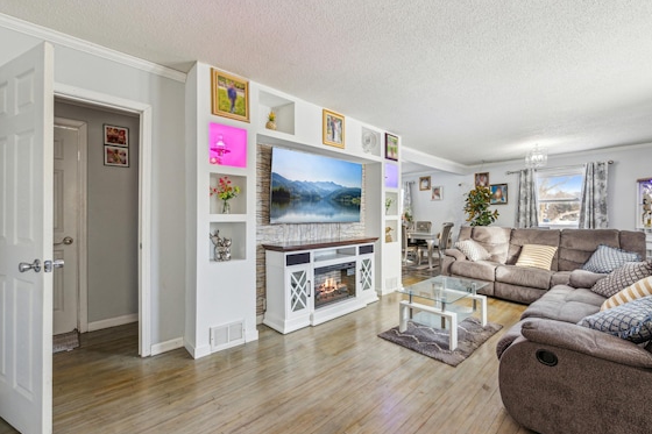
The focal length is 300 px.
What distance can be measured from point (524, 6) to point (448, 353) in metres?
2.48

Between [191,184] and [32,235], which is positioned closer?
[32,235]

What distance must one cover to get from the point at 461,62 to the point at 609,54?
1075mm

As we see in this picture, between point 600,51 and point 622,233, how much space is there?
8.74 ft

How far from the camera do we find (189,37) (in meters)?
2.21

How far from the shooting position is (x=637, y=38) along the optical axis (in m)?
2.08

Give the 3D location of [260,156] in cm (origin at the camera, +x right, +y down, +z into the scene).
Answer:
(-71, -65, 332)

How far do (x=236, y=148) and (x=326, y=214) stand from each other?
1.43m

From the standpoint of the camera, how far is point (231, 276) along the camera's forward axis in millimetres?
2723

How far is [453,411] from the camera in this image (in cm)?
177

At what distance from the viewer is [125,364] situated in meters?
2.37

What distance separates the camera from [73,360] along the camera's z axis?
245cm

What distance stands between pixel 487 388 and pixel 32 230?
2857 millimetres

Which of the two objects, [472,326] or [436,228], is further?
[436,228]

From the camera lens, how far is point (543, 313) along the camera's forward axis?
7.53 ft

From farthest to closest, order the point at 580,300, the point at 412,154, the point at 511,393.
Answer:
the point at 412,154 → the point at 580,300 → the point at 511,393

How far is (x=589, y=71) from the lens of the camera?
2.56 metres

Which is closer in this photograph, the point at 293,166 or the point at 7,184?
the point at 7,184

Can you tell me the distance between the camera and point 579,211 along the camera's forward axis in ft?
19.3

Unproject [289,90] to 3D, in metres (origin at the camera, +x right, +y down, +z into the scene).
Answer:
(-0.36, -1.26, 3.08)

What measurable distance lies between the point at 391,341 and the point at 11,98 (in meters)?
3.13

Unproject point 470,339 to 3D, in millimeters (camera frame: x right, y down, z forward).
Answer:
(1348, 1137, 2737)

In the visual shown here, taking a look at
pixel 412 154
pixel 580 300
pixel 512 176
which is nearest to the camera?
pixel 580 300
